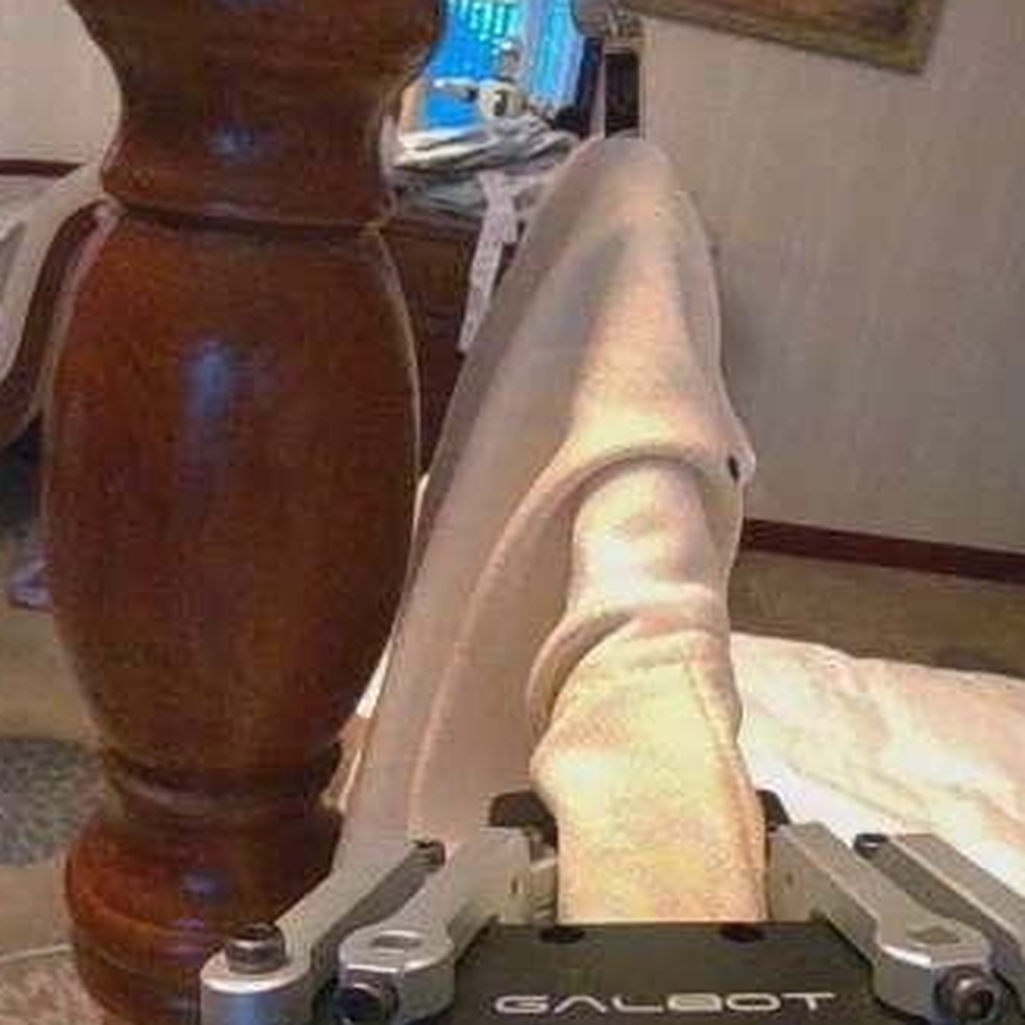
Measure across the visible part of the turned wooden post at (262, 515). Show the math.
Actual span ≈ 7.6 cm
Edge pixels: (46, 507), (410, 522)
Apparent span = √((410 - 46)² + (522 - 507)²) = 364 px
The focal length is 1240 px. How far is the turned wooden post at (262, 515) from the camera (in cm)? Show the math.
Distance = focal length × actual span / apparent span = 1240 × 7.6 / 364 = 25.9 cm
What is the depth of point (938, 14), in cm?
321.9
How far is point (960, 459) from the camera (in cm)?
373.7
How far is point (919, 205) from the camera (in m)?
3.415
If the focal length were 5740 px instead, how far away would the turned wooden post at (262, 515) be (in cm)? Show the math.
Distance = focal length × actual span / apparent span = 5740 × 7.6 / 364 = 119.8 cm
